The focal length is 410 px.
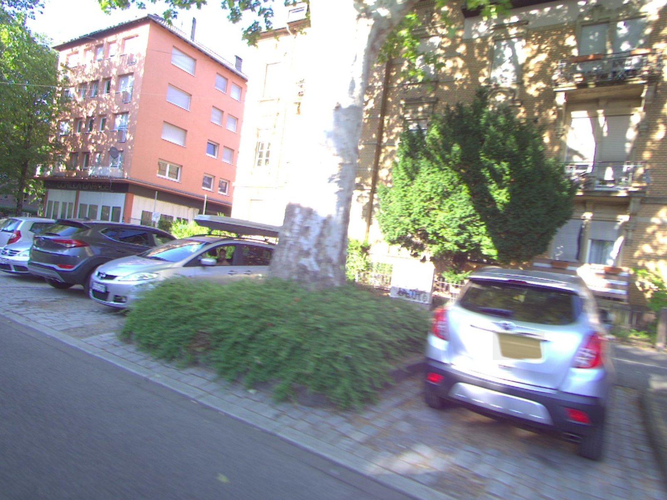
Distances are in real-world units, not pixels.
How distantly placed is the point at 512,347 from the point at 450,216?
904cm

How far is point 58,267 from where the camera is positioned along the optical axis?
8.48 meters

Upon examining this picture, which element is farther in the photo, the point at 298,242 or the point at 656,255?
the point at 656,255

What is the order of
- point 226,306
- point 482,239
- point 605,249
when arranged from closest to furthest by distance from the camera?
point 226,306 < point 482,239 < point 605,249

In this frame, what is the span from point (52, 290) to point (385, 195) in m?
10.1

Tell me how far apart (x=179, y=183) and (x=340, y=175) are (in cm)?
3078

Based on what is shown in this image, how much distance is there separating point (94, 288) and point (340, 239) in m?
4.49

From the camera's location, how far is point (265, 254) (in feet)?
31.3

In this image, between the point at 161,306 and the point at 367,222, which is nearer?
the point at 161,306

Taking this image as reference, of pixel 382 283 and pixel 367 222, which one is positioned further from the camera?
pixel 367 222

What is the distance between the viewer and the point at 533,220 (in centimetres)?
1099

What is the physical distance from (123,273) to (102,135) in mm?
30695

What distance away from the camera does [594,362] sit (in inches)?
136

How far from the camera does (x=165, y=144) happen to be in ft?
107

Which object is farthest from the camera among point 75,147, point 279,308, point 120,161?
point 75,147

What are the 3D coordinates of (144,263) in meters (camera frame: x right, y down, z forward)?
(-3.44, 0.23, 7.72)

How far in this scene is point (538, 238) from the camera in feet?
41.1

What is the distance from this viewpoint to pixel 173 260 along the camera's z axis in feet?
26.3

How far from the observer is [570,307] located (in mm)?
3533

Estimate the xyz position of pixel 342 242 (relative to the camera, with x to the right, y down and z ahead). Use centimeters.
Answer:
(15, -11, 642)

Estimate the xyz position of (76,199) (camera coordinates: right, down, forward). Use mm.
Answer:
(-20932, -3962, 34899)

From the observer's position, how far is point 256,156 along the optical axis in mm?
23971

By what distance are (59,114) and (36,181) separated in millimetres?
15280
